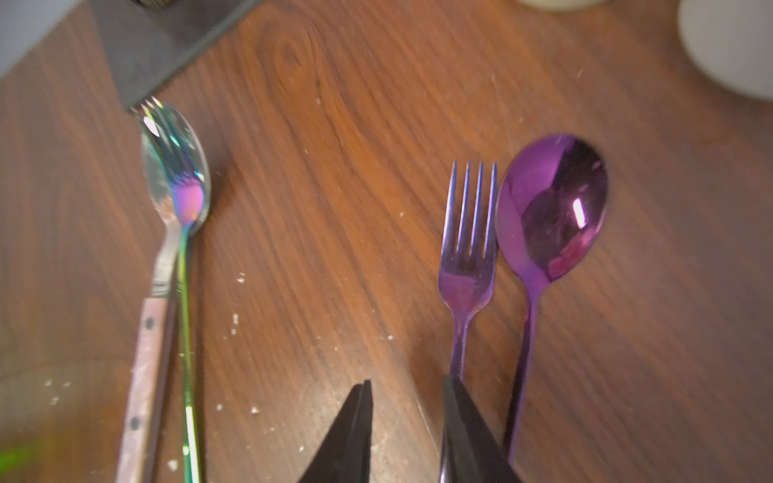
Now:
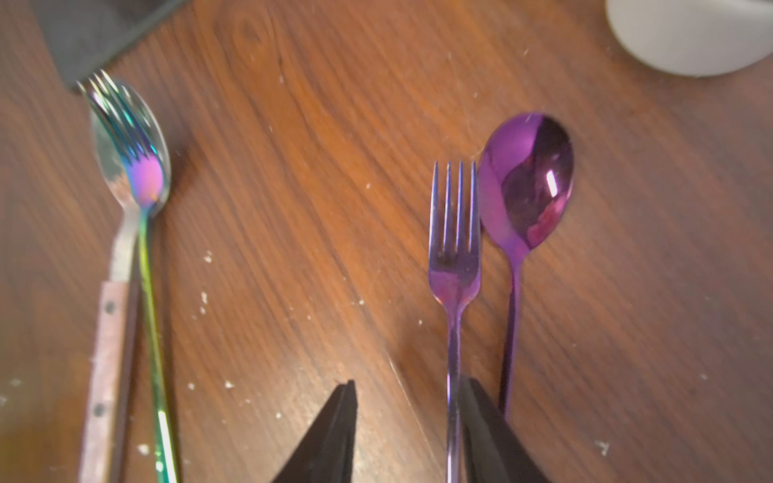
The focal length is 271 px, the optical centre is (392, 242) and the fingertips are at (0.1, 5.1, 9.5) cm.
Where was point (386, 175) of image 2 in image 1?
[420, 203]
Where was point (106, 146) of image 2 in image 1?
[154, 166]
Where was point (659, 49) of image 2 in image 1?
[740, 67]
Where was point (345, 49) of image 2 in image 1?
[383, 71]
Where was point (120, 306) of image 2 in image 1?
[158, 323]
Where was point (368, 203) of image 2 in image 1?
[401, 232]
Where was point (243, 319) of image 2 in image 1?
[271, 344]
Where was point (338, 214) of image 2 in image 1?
[370, 243]
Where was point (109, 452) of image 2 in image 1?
[142, 464]
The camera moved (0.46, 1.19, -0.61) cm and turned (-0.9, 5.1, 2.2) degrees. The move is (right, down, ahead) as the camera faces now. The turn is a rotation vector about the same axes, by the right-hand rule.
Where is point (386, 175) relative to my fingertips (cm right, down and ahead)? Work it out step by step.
In image 1: (420, 203)
Lens distortion: small
Corrected for the turn = (420, 203) rotated by (0.9, -5.1, -2.2) degrees = (394, 198)
Disparity in y = 198 - 175 = 23 px
Pixels from centre = 198 - 242 = -44 px
Depth = (focal length × move down - pixels from centre × move ahead) / disparity = (271 × 1.19 - (-44) × (-0.61)) / 23 = (322.49 - 26.84) / 23 = 295.65 / 23 = 12.9 cm
Right of the camera ≈ -0.3 cm
Down from the camera ≈ -3.0 cm
Offset = (right, down, depth) - fingertips = (-0.3, -3.0, 12.9) - (0.1, 5.1, 9.5) = (-0.4, -8.1, 3.4) cm
Between the fingers? no
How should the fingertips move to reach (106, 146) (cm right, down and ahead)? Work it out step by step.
In image 1: (154, 166)
Lens distortion: small
Corrected for the turn = (154, 166) rotated by (0.9, -5.1, -2.2) degrees = (103, 165)
Disparity in y = 165 - 146 = 19 px
Pixels from centre = 165 - 242 = -77 px
Depth = (focal length × move down - pixels from centre × move ahead) / disparity = (271 × 1.19 - (-77) × (-0.61)) / 19 = (322.49 - 46.97) / 19 = 275.52 / 19 = 14.5 cm
Right of the camera ≈ -15.4 cm
Down from the camera ≈ -4.8 cm
Offset = (right, down, depth) - fingertips = (-15.4, -4.8, 14.5) - (0.1, 5.1, 9.5) = (-15.5, -9.9, 5.0) cm
Between the fingers? no
